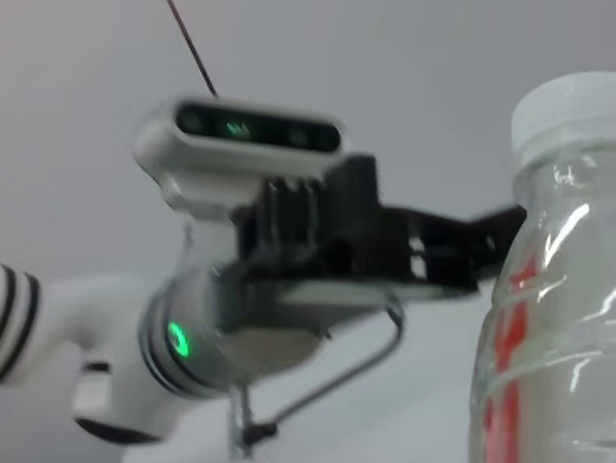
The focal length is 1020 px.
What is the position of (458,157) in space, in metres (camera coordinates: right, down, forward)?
(0.133, -0.066, 0.894)

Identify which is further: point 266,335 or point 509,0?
point 509,0

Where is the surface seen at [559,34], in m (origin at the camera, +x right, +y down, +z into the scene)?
(0.221, -0.174, 0.885)

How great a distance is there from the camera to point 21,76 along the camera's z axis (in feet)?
2.68

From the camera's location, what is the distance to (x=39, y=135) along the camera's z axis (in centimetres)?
83.0

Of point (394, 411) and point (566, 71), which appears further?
point (566, 71)

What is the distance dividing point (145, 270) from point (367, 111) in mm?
230

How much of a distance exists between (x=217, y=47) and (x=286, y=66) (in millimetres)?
58

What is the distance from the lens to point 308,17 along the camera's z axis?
847 mm

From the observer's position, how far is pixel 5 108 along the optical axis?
821 millimetres

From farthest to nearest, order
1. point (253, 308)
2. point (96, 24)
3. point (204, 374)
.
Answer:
point (96, 24) > point (204, 374) > point (253, 308)

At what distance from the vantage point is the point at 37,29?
81.2 cm

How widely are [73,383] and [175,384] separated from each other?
0.38 metres

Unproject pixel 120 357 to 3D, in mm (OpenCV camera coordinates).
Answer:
(-95, 64, 532)

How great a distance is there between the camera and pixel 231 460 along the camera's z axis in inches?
29.87

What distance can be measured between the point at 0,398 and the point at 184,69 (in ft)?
1.00

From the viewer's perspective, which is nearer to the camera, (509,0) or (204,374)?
(204,374)

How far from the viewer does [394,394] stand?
29.16 inches

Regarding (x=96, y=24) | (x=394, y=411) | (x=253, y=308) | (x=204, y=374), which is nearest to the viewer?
(x=253, y=308)

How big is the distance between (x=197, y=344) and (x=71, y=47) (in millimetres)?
415

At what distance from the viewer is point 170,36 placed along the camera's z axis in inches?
32.73

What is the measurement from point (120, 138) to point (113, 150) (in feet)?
0.04

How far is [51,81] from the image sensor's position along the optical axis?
0.82 meters
